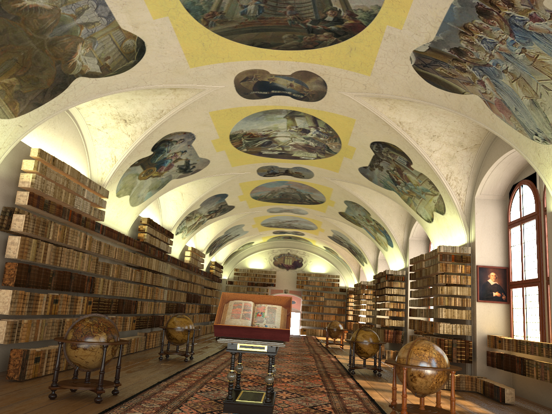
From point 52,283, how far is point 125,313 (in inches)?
205

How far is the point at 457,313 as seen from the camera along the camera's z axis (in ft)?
42.6

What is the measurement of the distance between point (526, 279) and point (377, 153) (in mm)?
5706

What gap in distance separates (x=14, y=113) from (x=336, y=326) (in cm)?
1948

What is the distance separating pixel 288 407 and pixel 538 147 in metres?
6.74

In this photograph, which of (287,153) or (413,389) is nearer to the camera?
(413,389)

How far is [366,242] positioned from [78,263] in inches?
769

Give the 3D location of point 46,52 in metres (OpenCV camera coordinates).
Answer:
(-4.25, -3.05, 8.86)

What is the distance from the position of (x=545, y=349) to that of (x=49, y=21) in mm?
11384

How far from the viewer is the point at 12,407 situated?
724cm

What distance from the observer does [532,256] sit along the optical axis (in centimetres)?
1187

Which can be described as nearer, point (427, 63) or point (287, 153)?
point (427, 63)

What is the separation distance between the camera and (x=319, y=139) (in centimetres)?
1590

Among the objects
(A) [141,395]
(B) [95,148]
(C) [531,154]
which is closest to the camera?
(A) [141,395]

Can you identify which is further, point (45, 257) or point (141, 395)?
point (45, 257)

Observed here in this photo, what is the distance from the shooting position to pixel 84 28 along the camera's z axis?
8.85m

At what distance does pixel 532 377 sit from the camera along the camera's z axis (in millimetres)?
10265

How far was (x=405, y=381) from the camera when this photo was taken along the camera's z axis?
25.8 feet

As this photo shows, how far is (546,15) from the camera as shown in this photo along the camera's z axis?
6.99m

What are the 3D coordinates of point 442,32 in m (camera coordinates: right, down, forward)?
(3.00, -3.33, 8.62)

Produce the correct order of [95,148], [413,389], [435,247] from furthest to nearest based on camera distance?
[435,247], [95,148], [413,389]

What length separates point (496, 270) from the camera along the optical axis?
13.2 m

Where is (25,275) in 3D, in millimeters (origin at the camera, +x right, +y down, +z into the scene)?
(-5213, 1229, 9929)
